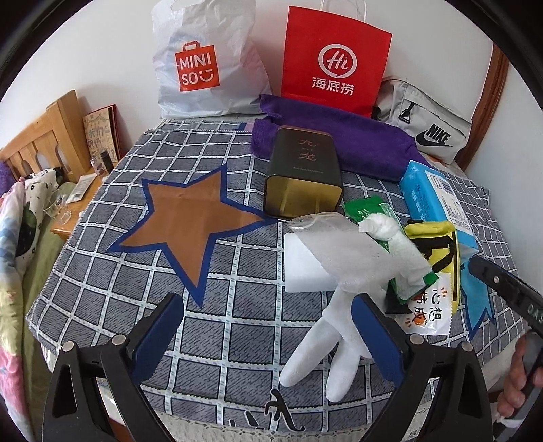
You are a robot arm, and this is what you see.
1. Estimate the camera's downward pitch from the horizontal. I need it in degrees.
51
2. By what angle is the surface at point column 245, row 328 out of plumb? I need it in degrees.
90
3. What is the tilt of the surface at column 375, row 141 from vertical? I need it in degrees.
86
